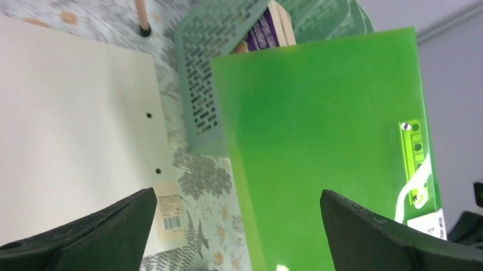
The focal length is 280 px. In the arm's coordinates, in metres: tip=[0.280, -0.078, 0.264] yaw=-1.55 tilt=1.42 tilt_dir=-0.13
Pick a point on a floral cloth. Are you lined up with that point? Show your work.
Floral cloth: at (204, 177)
Where the gripper would land if lowered vertically: (72, 252)
Gap right in the picture ~ 0.173 m
Gap up in the picture ~ 0.148 m
Picture right, in the arm's axes = (cos(yaw), sin(yaw)) = (cos(-1.55), sin(-1.55)) = (0.021, -1.000)
Picture up, in the arm's axes = (-sin(yaw), cos(yaw)) = (1.000, 0.021)
Move = gap right * picture right + gap up * picture up = 0.173 * (0.021, -1.000) + 0.148 * (1.000, 0.021) = (0.152, -0.170) m
Goal = tip + move = (0.280, -0.078) + (0.152, -0.170) = (0.432, -0.248) m
Distance to move = sqrt(0.152**2 + (-0.170)**2) = 0.228 m
Lined up (within 0.02 m)? 0.228 >= 0.02, so no
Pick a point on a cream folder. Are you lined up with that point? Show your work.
Cream folder: at (53, 137)
Where the gripper would land if lowered vertically: (72, 252)
Gap right in the picture ~ -0.054 m
Gap up in the picture ~ 0.123 m
Picture right, in the arm's axes = (cos(yaw), sin(yaw)) = (cos(-1.55), sin(-1.55)) = (0.021, -1.000)
Picture up, in the arm's axes = (-sin(yaw), cos(yaw)) = (1.000, 0.021)
Move = gap right * picture right + gap up * picture up = -0.054 * (0.021, -1.000) + 0.123 * (1.000, 0.021) = (0.122, 0.057) m
Goal = tip + move = (0.280, -0.078) + (0.122, 0.057) = (0.402, -0.021) m
Distance to move = sqrt(0.122**2 + 0.057**2) = 0.135 m
Lined up (within 0.02 m)? 0.135 >= 0.02, so no
